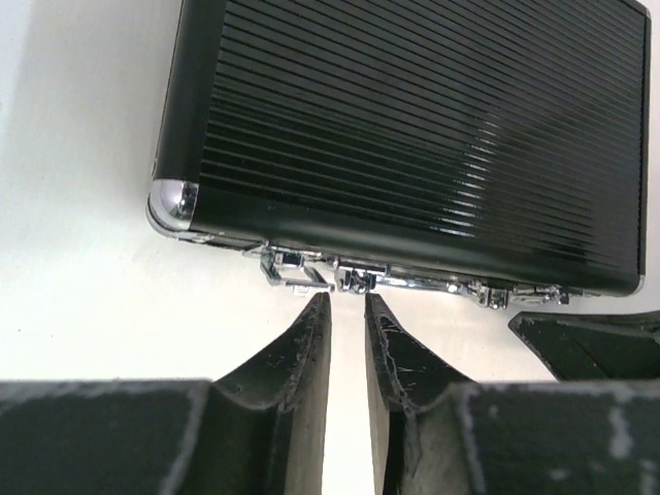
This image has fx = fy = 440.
Q1. Which side would I find the briefcase at pixel (402, 141) on relative to my fingers, left or right?
A1. Hmm, right.

